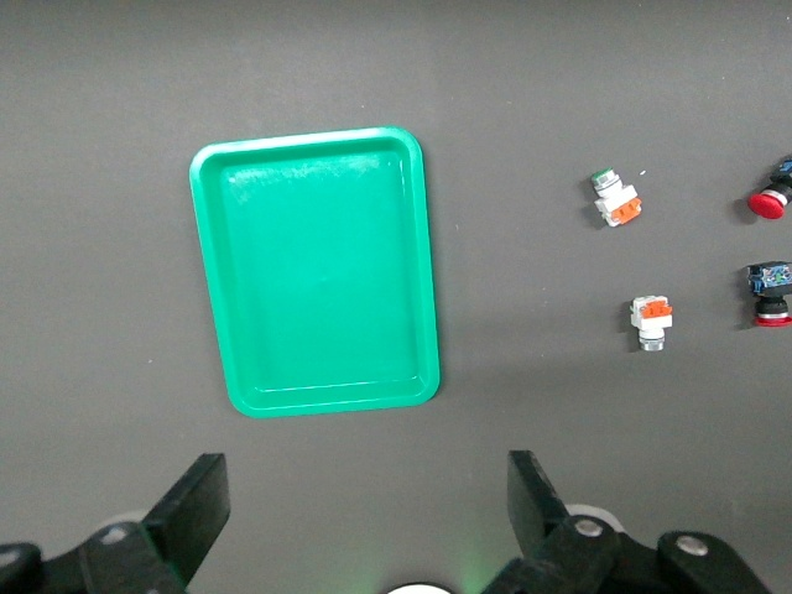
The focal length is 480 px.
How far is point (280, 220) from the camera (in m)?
0.574
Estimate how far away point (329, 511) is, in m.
0.663
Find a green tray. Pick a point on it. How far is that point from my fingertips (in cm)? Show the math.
Where the fingertips would meet: pixel (369, 483), depth ≈ 16.4 cm
Green tray: pixel (314, 225), depth ≈ 57.5 cm
Ahead = object depth − fingertip depth = 57.5 − 16.4 = 41.1 cm
Right of the fingertips ≈ -9.1 cm
Down from the fingertips ≈ -15.4 cm
Total distance = √(ahead² + right² + down²) = √(41.1² + (-9.1)² + (-15.4)²) = 44.8 cm
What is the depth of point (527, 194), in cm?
57.0
